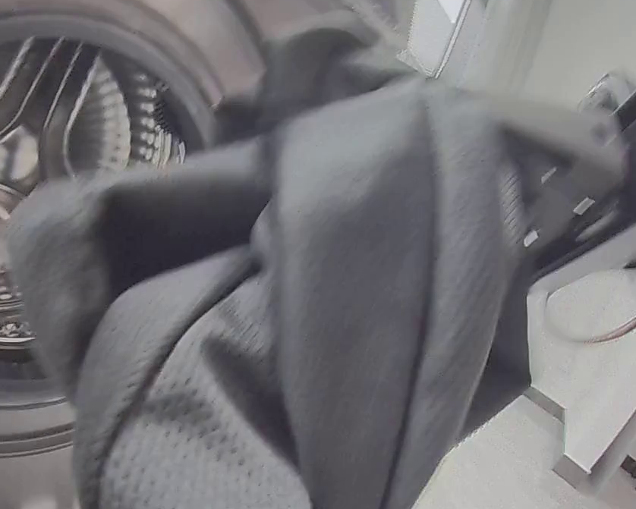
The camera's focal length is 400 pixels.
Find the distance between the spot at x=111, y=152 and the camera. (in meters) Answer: Depth: 0.531m.
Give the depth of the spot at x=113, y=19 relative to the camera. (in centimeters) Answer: Roughly 22.3cm.
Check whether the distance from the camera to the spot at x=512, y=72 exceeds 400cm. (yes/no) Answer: No.
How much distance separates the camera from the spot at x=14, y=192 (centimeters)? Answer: The spot at x=14, y=192 sits about 43.7cm away.
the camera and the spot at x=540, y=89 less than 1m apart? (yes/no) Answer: No.
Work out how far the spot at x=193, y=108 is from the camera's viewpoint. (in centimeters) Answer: Depth: 29.5cm.
